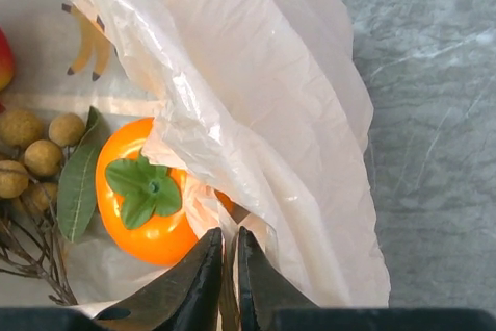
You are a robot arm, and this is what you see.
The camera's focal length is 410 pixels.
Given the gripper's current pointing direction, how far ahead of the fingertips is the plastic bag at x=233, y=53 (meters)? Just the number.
0.059
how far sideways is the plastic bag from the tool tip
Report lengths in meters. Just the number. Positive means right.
+0.001
